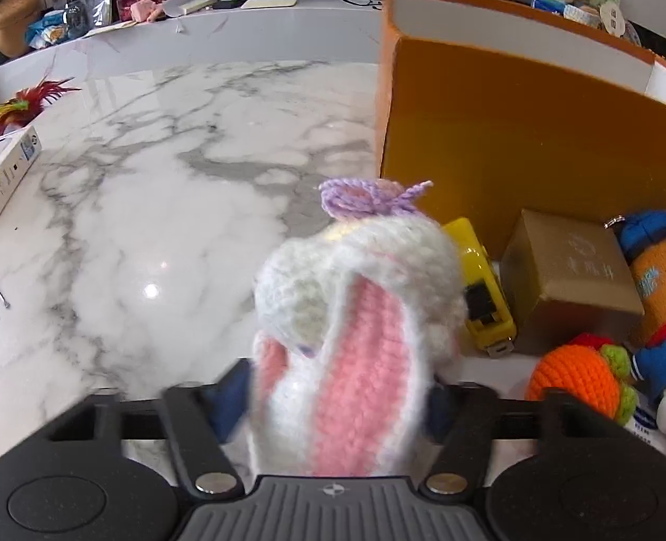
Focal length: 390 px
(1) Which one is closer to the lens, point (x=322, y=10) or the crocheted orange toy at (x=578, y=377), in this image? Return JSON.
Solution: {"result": "crocheted orange toy at (x=578, y=377)"}
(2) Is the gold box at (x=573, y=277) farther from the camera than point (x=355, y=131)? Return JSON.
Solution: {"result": false}
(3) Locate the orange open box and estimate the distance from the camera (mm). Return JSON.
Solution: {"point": [531, 134], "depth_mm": 149}
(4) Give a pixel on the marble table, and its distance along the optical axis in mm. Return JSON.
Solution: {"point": [147, 219], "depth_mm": 233}
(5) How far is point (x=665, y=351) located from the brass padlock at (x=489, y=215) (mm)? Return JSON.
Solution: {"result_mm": null}
